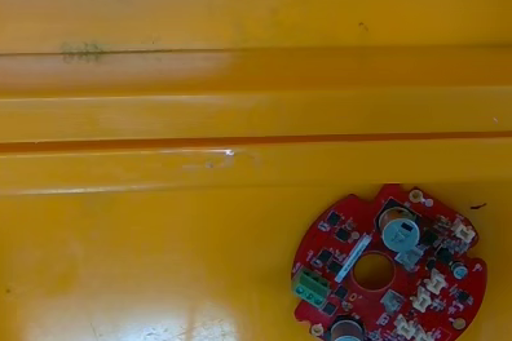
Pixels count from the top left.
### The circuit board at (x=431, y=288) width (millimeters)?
About 92 millimetres

